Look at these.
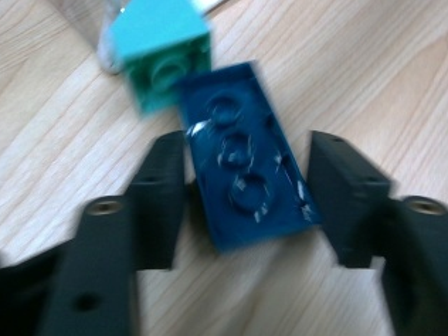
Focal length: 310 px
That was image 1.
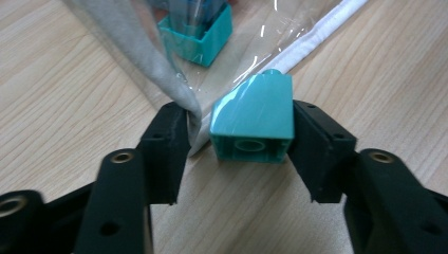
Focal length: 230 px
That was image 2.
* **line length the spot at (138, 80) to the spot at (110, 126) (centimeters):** 3.2
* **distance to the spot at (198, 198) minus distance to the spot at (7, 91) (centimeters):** -4.1
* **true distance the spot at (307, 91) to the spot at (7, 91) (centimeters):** 18.8
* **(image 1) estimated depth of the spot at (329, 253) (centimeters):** 9.9
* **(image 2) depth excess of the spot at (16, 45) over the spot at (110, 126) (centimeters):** 3.8
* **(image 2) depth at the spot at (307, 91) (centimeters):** 12.6
